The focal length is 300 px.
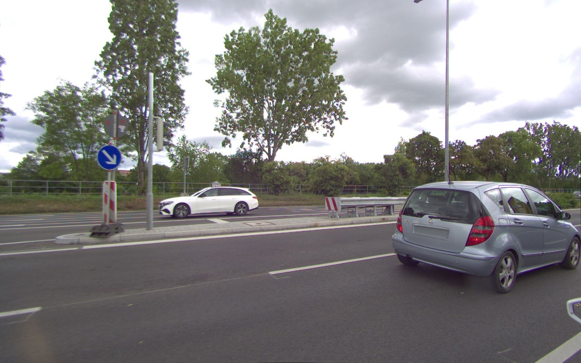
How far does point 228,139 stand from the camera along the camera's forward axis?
1299 inches

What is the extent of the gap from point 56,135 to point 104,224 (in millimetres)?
23041

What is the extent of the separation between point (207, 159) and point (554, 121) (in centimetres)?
8158

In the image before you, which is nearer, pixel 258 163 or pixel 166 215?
pixel 166 215

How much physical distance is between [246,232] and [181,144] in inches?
1158

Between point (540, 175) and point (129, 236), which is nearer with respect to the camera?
point (129, 236)

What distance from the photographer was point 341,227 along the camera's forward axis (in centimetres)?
972

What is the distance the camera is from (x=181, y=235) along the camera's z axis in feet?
25.4

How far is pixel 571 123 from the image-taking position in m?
71.8

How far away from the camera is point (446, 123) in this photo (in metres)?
15.1

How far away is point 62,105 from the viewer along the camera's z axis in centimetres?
2487

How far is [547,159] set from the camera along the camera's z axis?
7303 centimetres

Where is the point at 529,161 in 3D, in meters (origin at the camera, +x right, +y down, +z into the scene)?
(51.09, -4.50, 64.36)

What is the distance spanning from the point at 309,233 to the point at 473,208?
189 inches

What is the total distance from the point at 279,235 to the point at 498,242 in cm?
512

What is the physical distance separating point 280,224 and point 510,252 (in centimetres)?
626

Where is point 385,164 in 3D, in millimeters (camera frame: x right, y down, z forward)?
(11629, -2337, 37177)

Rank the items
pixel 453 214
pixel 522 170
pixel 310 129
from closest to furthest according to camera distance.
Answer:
pixel 453 214 < pixel 310 129 < pixel 522 170

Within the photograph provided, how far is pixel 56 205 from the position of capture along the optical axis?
1993 centimetres

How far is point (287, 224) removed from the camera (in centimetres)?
965

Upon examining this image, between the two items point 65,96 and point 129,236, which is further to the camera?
point 65,96

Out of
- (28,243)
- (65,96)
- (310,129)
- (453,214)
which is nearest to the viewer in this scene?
(453,214)

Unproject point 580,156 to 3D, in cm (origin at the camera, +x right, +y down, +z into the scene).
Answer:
(7434, -673, 7698)
